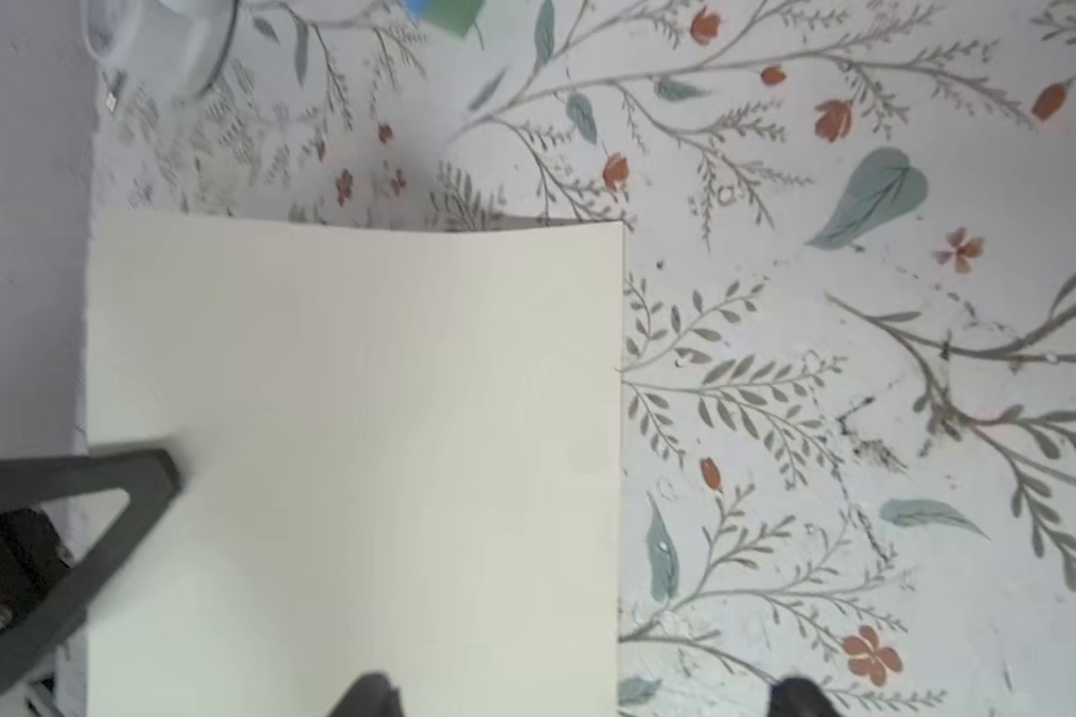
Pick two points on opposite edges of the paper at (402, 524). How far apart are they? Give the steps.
Real size ≈ 16.0 cm
Edge pixels: (162, 520), (618, 529)
Size in the image = sqrt((618 - 162)^2 + (529 - 520)^2) = 456 px
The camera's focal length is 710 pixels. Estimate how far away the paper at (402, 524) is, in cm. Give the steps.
Distance from the camera = focal length * real size / size in the image = 710 * 16.0 / 456 = 24.9 cm
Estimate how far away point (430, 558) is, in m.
0.268
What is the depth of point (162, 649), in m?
0.252
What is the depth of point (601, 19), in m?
0.259
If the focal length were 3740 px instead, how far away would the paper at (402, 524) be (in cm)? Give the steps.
Distance from the camera = focal length * real size / size in the image = 3740 * 16.0 / 456 = 131.2 cm
